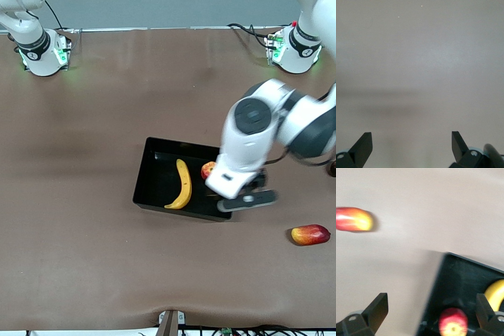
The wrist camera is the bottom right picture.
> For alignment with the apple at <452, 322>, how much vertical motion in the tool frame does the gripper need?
134 millimetres down.
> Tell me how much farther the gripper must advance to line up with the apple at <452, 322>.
172 millimetres.
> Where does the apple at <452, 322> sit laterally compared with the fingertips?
36 millimetres right.
